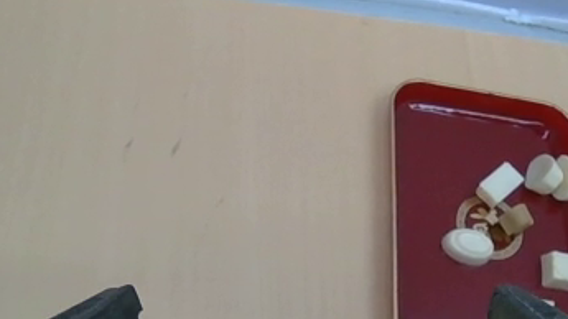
Is the red tray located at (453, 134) located on the left relative to the gripper in this image? Yes or no? No
